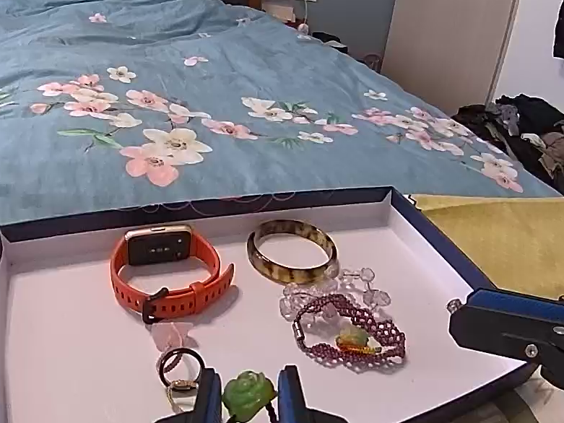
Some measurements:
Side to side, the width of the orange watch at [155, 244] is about 6.8cm.
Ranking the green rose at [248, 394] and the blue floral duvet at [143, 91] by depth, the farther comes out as the blue floral duvet.
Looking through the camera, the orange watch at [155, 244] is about 27.2cm away.
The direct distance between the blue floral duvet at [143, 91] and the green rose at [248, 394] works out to 74.2cm.
